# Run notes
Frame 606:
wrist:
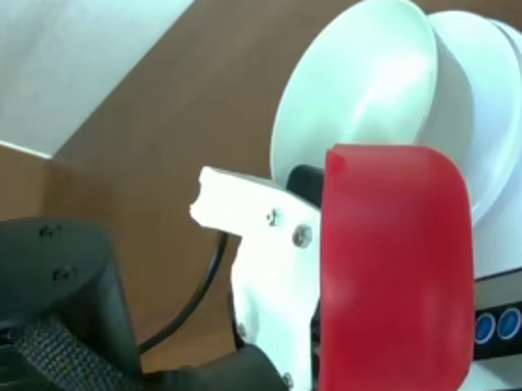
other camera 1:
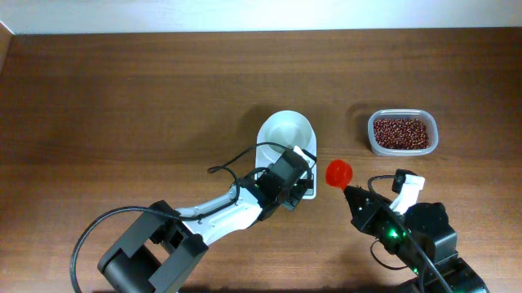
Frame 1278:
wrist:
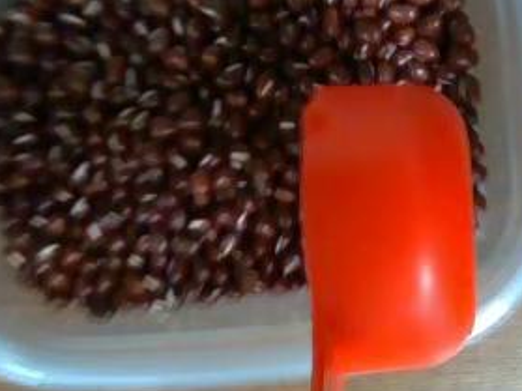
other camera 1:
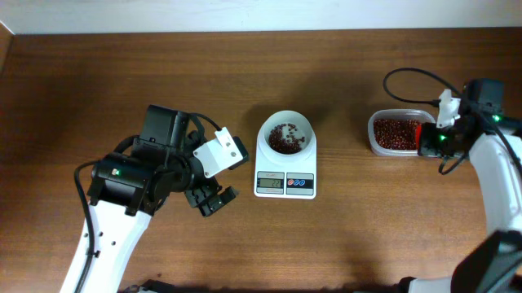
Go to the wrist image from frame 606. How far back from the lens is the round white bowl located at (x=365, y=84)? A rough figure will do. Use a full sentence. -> The estimated depth of the round white bowl located at (x=365, y=84) from the camera is 36 cm.
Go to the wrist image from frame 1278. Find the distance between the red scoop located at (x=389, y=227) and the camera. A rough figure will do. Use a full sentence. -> The red scoop located at (x=389, y=227) has a depth from the camera of 10 cm.
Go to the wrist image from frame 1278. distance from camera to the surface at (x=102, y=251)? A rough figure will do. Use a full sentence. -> The camera is separated from the surface at (x=102, y=251) by 18 cm.
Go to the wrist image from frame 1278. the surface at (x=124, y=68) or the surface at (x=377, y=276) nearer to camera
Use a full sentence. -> The nearer to the camera, of the surface at (x=124, y=68) and the surface at (x=377, y=276), is the surface at (x=377, y=276).
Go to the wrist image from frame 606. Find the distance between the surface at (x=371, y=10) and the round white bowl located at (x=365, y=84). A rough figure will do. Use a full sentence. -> In the real scene, the surface at (x=371, y=10) and the round white bowl located at (x=365, y=84) are separated by 5 cm, point to point.
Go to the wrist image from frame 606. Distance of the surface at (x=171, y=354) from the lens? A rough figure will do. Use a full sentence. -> The surface at (x=171, y=354) has a depth from the camera of 56 cm.
